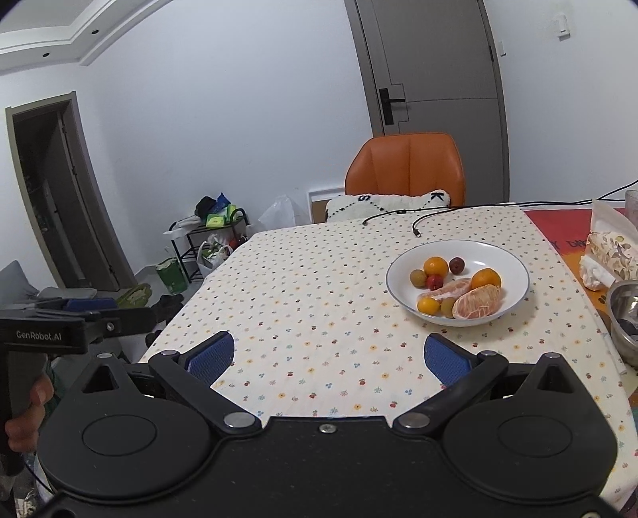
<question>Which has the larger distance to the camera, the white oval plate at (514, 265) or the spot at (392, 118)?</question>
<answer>the spot at (392, 118)</answer>
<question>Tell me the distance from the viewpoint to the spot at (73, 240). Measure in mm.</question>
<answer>2378 millimeters</answer>
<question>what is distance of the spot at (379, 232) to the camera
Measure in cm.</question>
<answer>66.6 centimeters</answer>
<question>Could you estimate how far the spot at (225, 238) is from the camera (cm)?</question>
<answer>209.4 centimeters</answer>
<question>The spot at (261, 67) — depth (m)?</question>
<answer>1.634 meters</answer>
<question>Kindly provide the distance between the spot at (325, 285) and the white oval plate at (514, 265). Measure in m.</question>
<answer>0.312 meters</answer>
